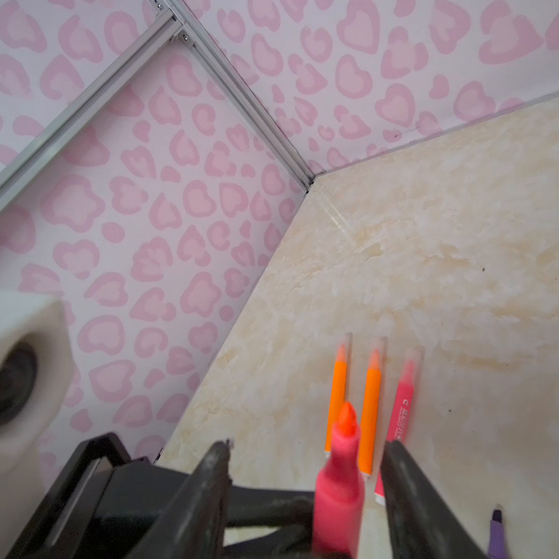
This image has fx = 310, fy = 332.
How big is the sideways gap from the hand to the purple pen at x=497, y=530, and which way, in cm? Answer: Right by 13.3 cm.
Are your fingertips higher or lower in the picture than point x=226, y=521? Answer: Higher.
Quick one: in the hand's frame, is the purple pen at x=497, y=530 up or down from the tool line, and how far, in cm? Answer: Down by 14.9 cm.
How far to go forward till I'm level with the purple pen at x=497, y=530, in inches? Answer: 2.1 in.
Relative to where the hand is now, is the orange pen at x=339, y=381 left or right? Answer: Right.
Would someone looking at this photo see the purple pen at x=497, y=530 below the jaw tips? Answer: Yes.
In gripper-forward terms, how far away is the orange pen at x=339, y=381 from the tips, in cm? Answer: 21.3 cm.
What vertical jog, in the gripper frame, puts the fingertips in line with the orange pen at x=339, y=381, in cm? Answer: Down by 17.3 cm.
